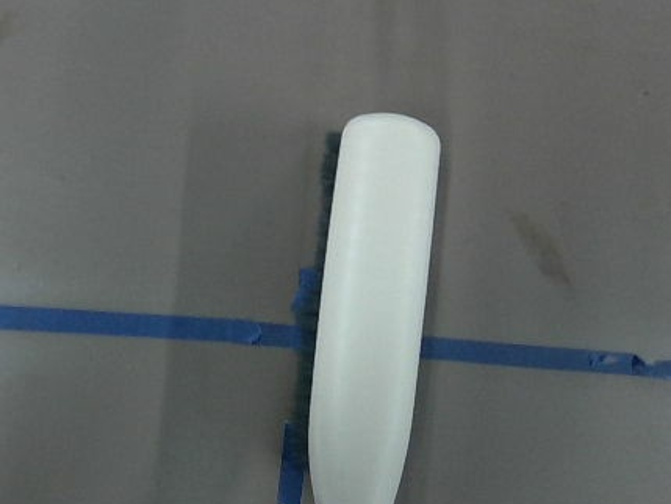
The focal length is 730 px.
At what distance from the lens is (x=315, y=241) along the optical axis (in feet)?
1.03

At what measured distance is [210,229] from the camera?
0.31m

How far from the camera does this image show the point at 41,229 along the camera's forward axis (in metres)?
0.29

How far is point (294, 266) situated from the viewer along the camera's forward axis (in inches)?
12.32

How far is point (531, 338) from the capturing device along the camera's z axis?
0.33m

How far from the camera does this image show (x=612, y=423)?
0.33 meters

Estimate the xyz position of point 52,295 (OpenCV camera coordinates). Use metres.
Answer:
(-0.116, 0.018, 0.293)

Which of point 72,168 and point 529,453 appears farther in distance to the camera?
point 529,453

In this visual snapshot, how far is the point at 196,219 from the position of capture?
1.008ft

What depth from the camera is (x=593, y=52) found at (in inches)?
13.75

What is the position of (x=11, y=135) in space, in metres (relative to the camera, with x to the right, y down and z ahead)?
(-0.134, -0.048, 0.296)

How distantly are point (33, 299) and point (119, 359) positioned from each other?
42 mm

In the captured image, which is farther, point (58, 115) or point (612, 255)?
point (612, 255)

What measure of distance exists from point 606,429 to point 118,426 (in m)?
0.22

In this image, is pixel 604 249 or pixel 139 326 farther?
pixel 604 249

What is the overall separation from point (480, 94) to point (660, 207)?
0.10 m

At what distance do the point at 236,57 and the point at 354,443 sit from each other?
6.75 inches

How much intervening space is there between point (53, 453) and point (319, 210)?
0.15 metres

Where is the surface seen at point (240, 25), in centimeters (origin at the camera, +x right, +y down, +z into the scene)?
(-4.2, -9.9, 31.9)

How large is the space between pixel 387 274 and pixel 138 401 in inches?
4.67

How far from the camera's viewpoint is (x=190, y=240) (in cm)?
30.6
